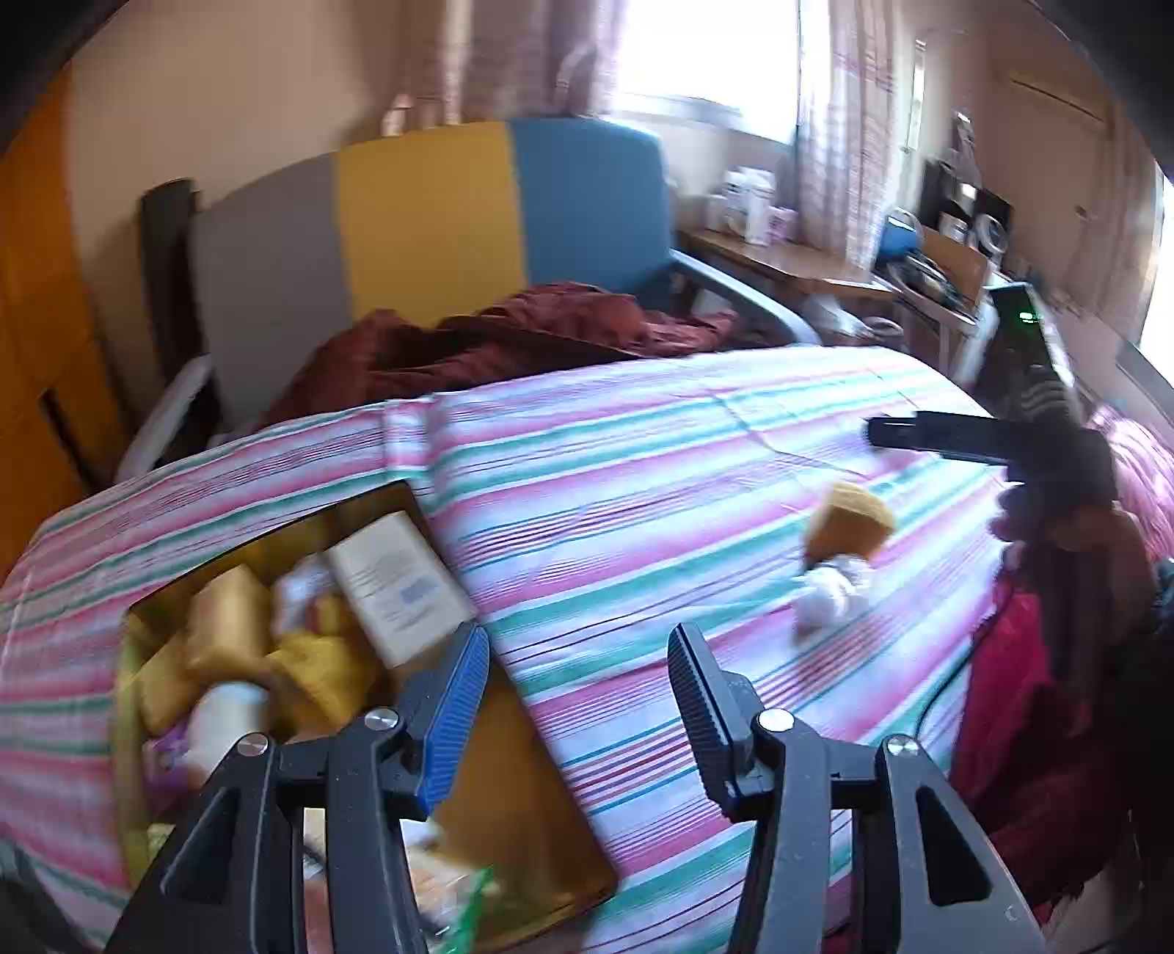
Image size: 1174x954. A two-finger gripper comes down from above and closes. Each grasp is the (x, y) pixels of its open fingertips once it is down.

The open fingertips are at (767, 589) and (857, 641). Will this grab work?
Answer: No

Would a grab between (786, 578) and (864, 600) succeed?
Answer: Yes

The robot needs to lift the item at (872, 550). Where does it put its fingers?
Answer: [[803, 516], [888, 561]]

